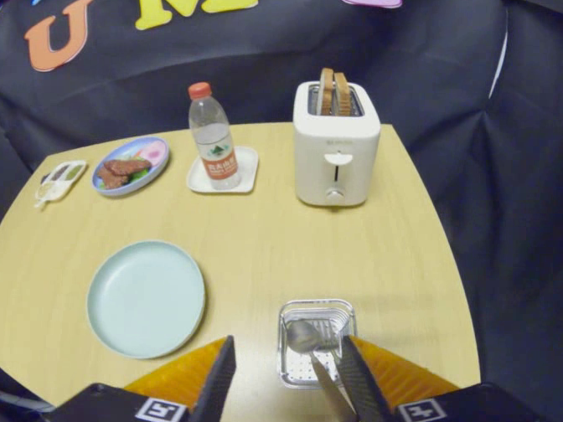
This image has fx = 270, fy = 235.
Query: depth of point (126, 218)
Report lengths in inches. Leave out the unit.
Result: 18.4
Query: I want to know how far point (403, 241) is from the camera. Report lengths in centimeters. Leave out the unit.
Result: 39.9
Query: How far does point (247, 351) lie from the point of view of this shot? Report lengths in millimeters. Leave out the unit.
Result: 294
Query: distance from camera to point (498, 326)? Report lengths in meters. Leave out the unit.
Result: 0.524
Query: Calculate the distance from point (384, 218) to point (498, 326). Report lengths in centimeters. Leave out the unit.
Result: 60.1
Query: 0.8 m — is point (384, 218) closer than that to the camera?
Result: Yes
